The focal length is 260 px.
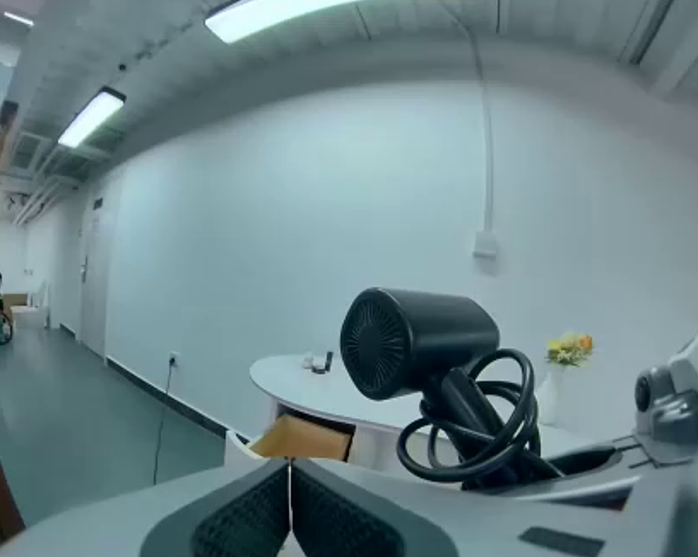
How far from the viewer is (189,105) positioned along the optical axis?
1.98 metres

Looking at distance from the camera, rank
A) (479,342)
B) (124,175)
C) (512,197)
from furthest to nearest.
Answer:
(124,175)
(512,197)
(479,342)

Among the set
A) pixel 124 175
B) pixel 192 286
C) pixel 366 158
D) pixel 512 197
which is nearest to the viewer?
pixel 512 197

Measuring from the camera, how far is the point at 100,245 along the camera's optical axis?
87.35 inches

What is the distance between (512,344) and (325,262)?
92.2 centimetres

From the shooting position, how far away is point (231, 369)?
1379 mm

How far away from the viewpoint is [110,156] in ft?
7.96

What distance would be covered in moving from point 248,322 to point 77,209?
4.00 m

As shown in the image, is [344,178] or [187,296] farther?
[187,296]

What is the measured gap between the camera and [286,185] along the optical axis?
1465 mm

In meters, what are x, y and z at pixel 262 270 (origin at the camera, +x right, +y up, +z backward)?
(-0.482, 0.054, -1.418)

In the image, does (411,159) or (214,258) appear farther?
(214,258)

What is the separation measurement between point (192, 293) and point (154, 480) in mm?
1216

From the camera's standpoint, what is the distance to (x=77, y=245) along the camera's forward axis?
2512mm

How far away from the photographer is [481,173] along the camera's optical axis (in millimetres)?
1172

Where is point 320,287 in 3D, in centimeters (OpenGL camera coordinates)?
(-13.9, -4.5, -129.7)

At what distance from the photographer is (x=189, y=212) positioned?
67.18 inches

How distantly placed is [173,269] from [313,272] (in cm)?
117.4

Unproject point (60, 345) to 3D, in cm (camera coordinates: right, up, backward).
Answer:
(-358.8, -67.2, -195.4)

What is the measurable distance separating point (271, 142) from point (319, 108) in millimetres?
359

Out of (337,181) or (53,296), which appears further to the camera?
(53,296)

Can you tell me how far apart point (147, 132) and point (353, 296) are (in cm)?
286.3

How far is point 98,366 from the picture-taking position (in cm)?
180.5
